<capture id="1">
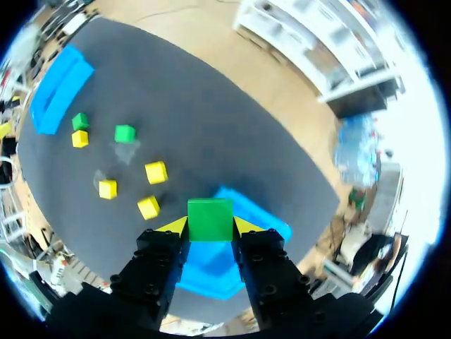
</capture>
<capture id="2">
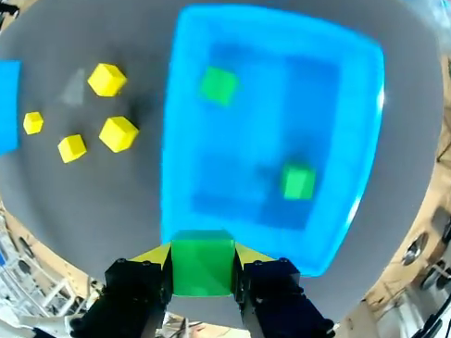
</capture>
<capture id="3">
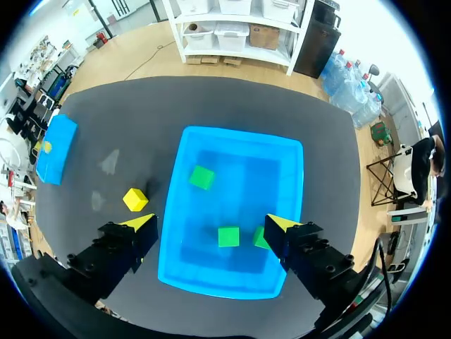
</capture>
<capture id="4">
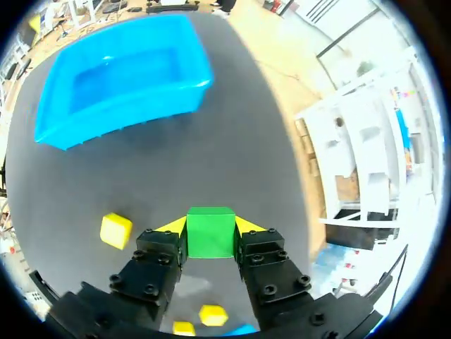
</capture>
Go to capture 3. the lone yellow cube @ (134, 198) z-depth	225 mm
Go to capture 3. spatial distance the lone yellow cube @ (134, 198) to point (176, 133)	146 mm
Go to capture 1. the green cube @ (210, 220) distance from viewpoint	103 mm
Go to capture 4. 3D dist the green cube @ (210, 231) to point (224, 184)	113 mm
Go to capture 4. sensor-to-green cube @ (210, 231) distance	91 mm
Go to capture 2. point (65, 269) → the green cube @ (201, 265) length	2593 mm
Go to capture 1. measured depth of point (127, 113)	260 mm
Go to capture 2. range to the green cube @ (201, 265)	93 mm
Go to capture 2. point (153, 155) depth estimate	228 mm
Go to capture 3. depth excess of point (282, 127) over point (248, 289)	113 mm
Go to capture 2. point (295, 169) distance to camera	186 mm
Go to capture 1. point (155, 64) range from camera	259 mm
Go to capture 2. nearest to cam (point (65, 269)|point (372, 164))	point (372, 164)
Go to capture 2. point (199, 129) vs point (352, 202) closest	point (352, 202)
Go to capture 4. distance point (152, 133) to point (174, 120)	36 mm
